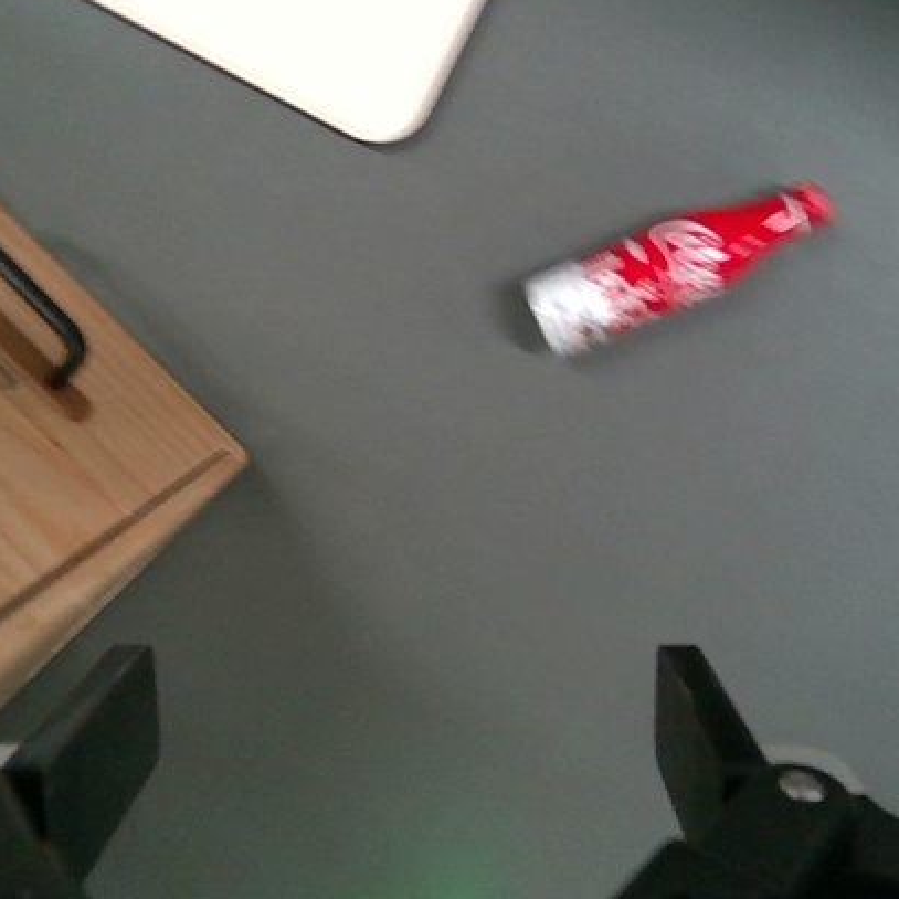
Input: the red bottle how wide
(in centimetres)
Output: 5.3 cm
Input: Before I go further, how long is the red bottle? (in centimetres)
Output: 19.3 cm
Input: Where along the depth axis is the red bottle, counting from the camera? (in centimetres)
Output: 51.8 cm
